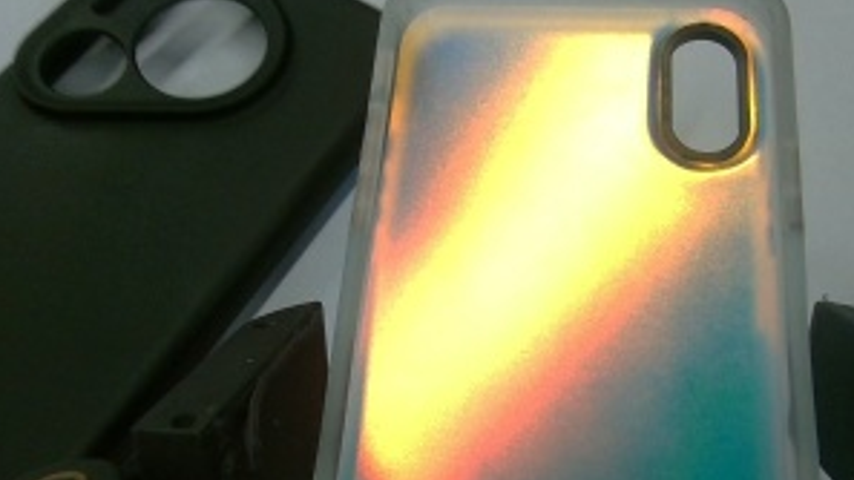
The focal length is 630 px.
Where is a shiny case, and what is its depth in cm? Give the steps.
Pixel: (567, 360)
Opposite edges: (337, 330), (806, 330)
Apparent size = 806 - 337 = 469 px
True size ≈ 6.5 cm
Depth = focal length · true size / apparent size = 630 · 6.5 / 469 = 8.7 cm
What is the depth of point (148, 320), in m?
0.122
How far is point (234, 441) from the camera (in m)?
0.068
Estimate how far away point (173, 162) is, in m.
0.132
